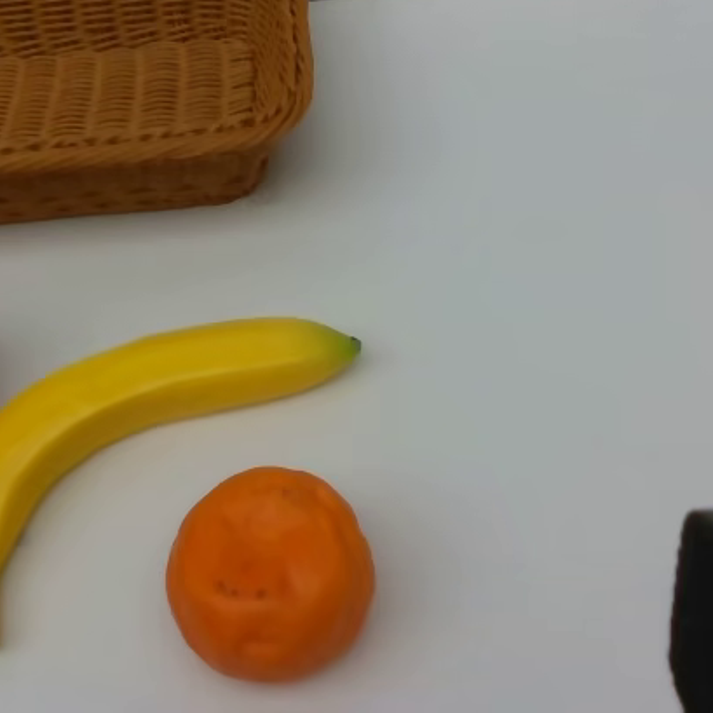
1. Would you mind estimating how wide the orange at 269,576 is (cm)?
7 cm
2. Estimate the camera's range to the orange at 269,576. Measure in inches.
14 in
